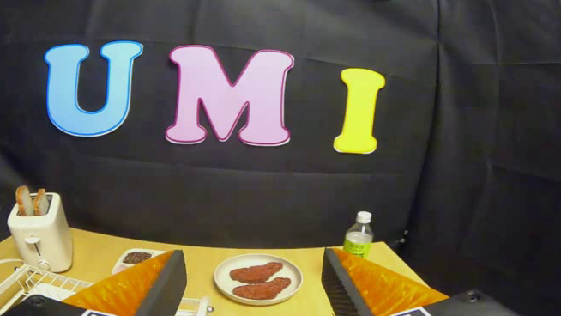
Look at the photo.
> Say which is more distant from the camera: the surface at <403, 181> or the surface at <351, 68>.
the surface at <403, 181>
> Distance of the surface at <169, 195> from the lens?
around 74 cm
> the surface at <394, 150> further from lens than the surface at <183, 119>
yes
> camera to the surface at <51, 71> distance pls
around 58 cm
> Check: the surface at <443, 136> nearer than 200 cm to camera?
yes
